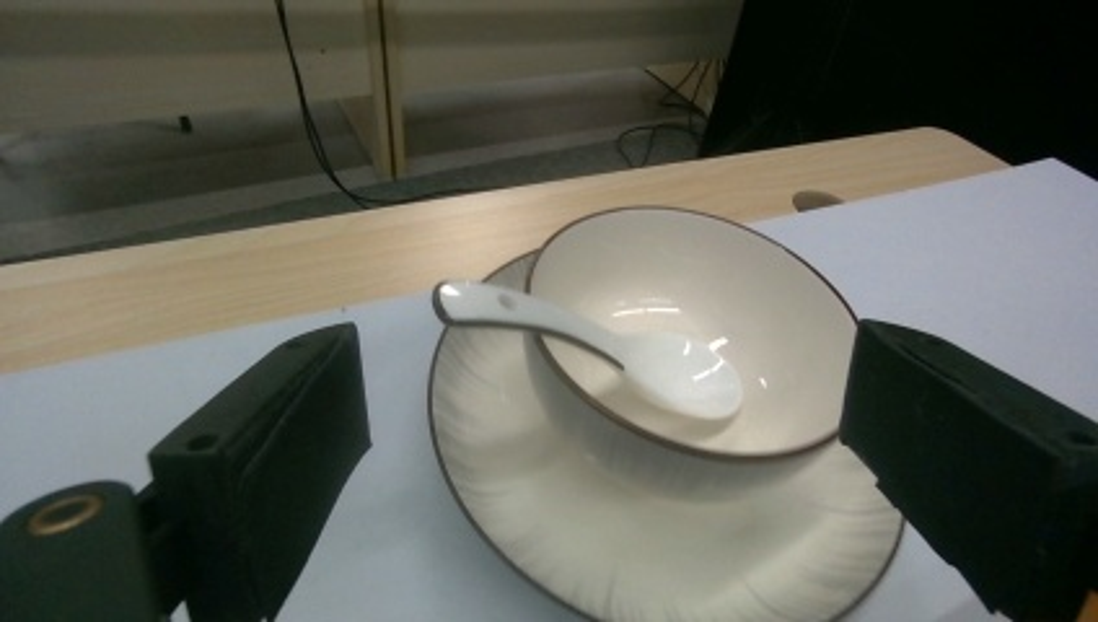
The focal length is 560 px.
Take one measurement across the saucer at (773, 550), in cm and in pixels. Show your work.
Actual span ≈ 14.9 cm
Edges: (433, 432), (874, 584)
Span in pixels = √((874 - 433)² + (584 - 432)²) = 466 px
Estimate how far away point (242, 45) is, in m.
1.109
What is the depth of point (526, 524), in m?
0.201
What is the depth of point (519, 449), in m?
0.223
